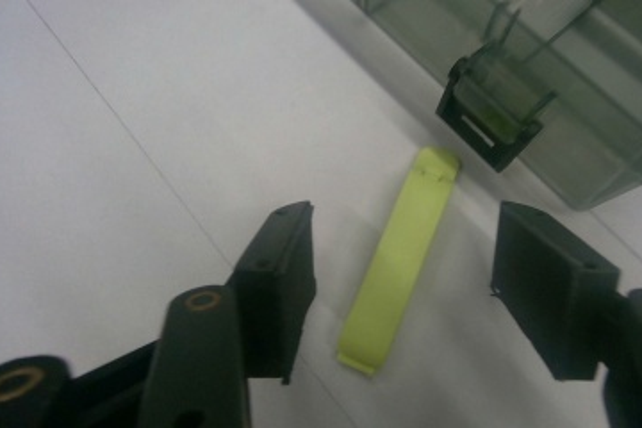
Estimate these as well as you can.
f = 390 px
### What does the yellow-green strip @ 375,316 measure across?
1.2cm.

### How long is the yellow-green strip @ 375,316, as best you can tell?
6.8cm.

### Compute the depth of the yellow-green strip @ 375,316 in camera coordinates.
9.8cm.

